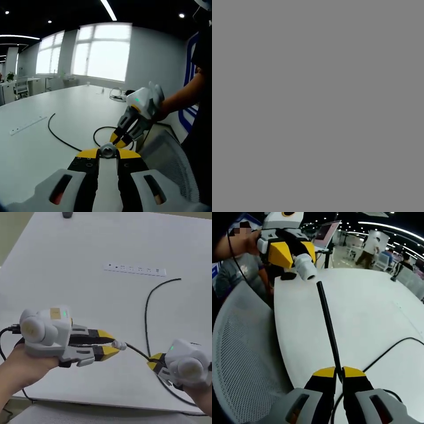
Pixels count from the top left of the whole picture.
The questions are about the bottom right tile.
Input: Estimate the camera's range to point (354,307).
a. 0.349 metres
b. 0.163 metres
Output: a.
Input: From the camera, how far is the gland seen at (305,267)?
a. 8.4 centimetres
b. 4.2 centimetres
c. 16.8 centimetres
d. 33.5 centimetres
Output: a.
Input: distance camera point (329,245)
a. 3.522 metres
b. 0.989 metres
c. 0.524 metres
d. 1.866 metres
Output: c.
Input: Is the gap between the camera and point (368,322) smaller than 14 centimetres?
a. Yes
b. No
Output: b.
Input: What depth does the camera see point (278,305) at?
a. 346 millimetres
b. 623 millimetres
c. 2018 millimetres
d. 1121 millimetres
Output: a.
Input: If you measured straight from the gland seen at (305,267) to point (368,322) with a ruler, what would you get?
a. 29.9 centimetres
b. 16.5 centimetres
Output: a.
